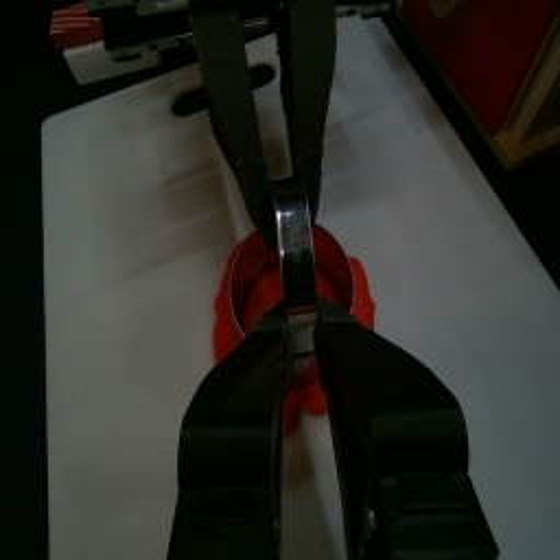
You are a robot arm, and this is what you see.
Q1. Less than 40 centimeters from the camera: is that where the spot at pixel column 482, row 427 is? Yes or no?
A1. Yes

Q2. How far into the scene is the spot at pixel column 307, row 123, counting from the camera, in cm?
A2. Approximately 14.8 centimeters.

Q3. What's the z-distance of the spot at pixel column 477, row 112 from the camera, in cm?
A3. The spot at pixel column 477, row 112 sits about 21.4 centimeters away.

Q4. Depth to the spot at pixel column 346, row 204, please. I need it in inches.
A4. 8.2 inches from the camera.

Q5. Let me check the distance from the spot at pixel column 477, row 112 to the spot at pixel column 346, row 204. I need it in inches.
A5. They're about 3.7 inches apart.

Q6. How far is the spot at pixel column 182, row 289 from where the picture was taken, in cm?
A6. About 19.3 centimeters from the camera.

